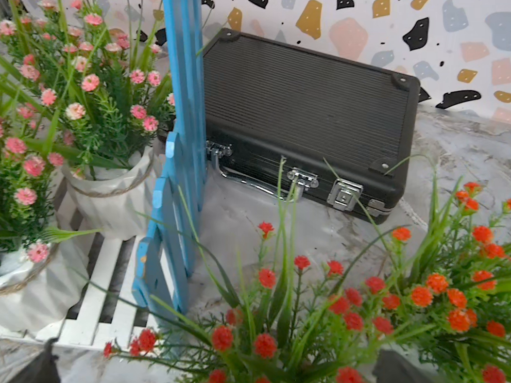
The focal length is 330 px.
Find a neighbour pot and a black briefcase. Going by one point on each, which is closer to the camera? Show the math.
Neighbour pot: at (29, 293), depth ≈ 24.3 cm
Black briefcase: at (308, 107), depth ≈ 39.3 cm
Compare the depths: 24.3 < 39.3
Answer: neighbour pot
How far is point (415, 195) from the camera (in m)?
0.392
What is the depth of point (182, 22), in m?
0.200
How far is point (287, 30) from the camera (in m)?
0.524
